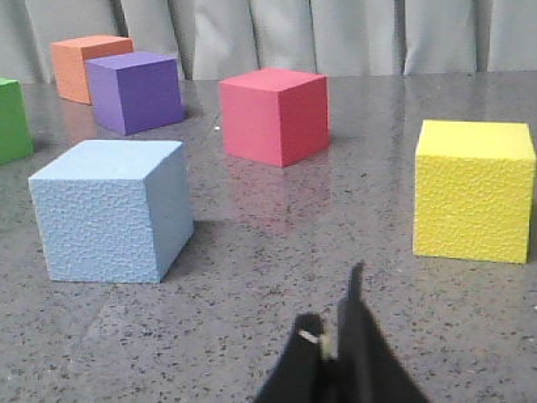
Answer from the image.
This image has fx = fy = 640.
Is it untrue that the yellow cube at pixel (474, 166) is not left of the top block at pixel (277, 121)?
no

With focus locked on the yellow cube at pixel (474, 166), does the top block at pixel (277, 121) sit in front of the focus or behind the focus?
behind the focus

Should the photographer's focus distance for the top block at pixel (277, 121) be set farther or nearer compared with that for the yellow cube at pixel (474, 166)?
farther

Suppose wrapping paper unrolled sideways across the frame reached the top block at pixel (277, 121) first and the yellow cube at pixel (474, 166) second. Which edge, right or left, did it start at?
left

